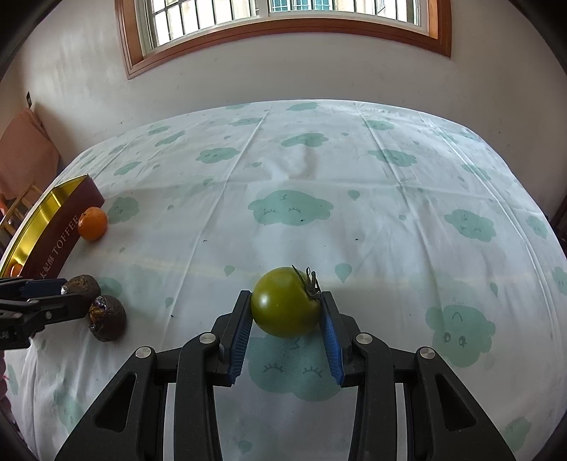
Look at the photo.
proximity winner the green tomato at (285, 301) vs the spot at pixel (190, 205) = green tomato at (285, 301)
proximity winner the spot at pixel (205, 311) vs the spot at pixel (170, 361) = spot at pixel (170, 361)
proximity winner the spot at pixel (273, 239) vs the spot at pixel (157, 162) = spot at pixel (273, 239)
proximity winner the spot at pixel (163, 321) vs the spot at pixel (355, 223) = spot at pixel (163, 321)
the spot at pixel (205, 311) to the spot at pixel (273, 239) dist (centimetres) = 7.2
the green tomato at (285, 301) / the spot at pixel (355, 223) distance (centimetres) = 10.0
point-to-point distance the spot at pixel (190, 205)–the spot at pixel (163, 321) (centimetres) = 11.9
